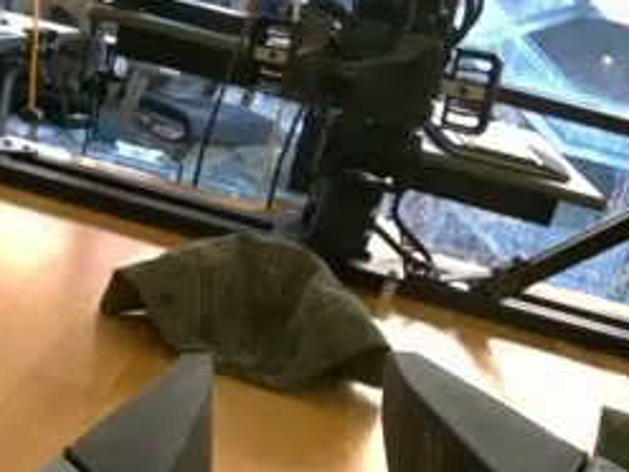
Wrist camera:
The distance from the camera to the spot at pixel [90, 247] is 69 cm.
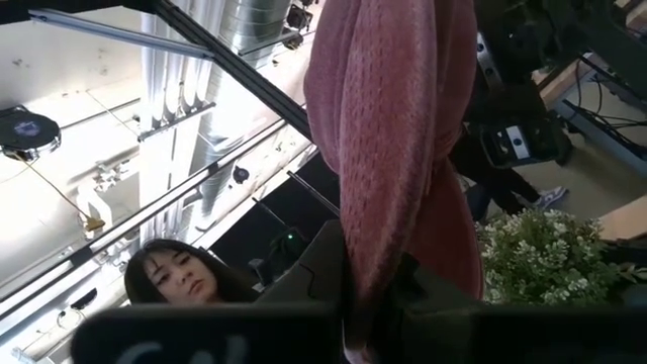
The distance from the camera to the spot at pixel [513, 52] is 25 cm.
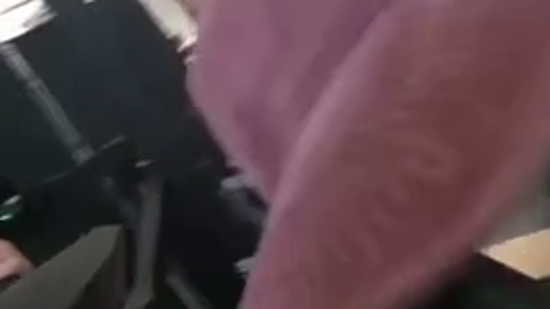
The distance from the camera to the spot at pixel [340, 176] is 9 cm.
